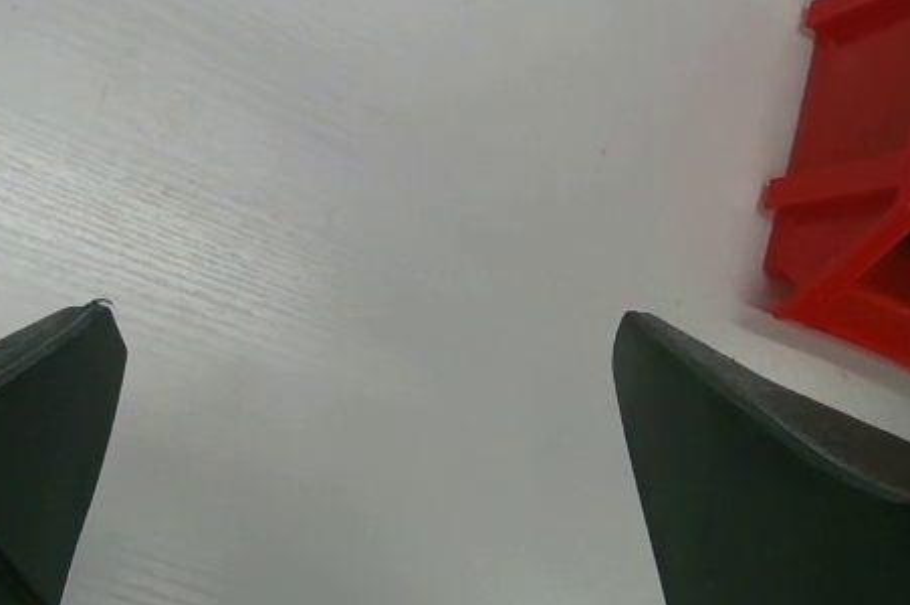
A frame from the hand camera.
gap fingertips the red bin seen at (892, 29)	300 millimetres
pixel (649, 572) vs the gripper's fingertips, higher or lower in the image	lower
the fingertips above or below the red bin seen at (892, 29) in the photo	below
